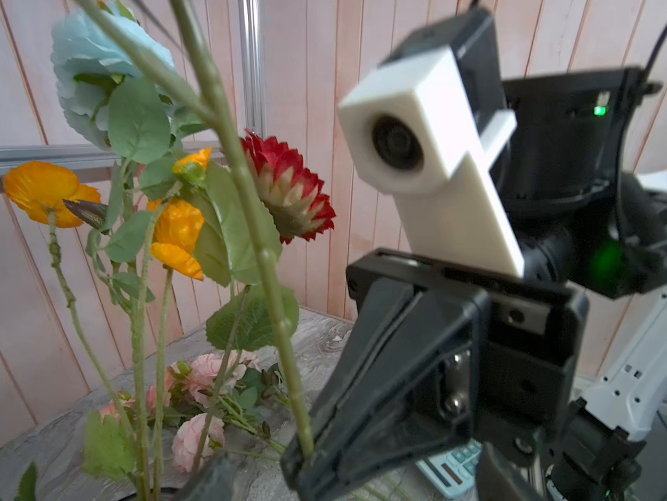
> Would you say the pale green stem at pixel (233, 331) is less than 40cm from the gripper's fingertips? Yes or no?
yes
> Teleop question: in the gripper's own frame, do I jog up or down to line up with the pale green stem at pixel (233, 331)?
down
